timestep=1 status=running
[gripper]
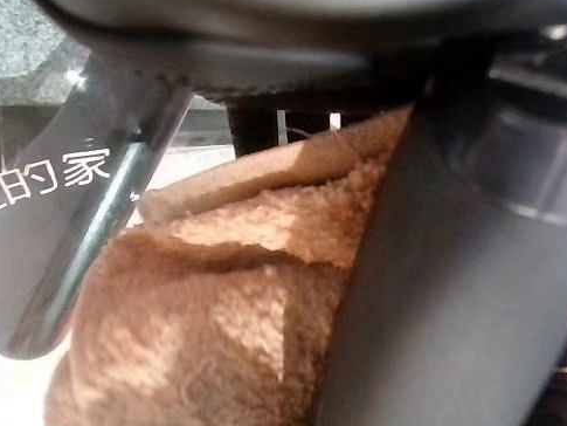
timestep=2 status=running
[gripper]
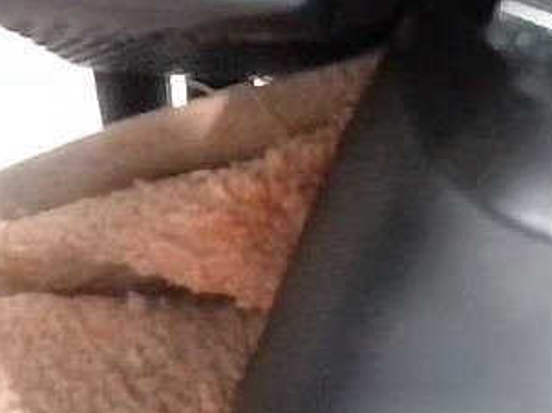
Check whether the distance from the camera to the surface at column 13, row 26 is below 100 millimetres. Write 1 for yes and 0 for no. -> 1
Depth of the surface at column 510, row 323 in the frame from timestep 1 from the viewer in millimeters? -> Around 56 millimetres.
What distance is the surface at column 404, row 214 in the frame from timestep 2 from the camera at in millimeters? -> It's 63 millimetres away.
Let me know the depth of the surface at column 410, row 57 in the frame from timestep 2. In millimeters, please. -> The surface at column 410, row 57 in the frame from timestep 2 sits about 64 millimetres away.
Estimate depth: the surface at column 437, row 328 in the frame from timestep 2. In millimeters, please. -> Close to 62 millimetres.
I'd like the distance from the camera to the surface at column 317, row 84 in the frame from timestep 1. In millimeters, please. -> Approximately 64 millimetres.
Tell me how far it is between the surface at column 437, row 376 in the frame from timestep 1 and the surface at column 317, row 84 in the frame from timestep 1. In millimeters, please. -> 56 millimetres or so.
